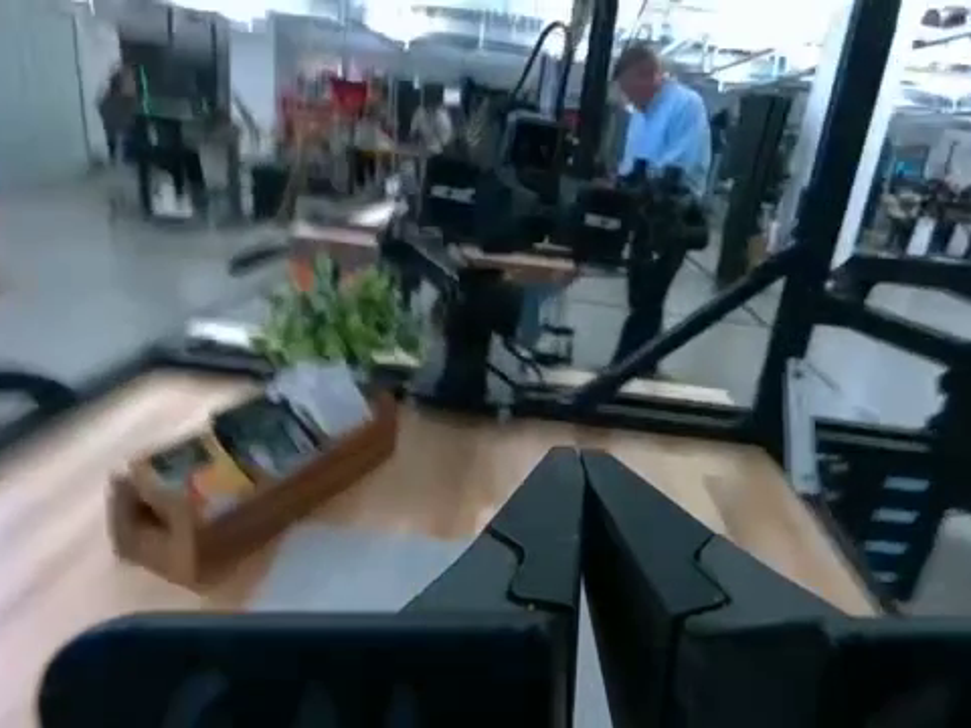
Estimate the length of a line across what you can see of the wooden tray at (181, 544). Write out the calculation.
Real span ≈ 23.4 cm
Opposite edges: (112, 543), (386, 457)
Apparent span = sqrt((386 - 112)^2 + (543 - 457)^2) = 287 px
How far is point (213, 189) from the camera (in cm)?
448.0
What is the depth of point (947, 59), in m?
3.50
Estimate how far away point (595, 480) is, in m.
0.09
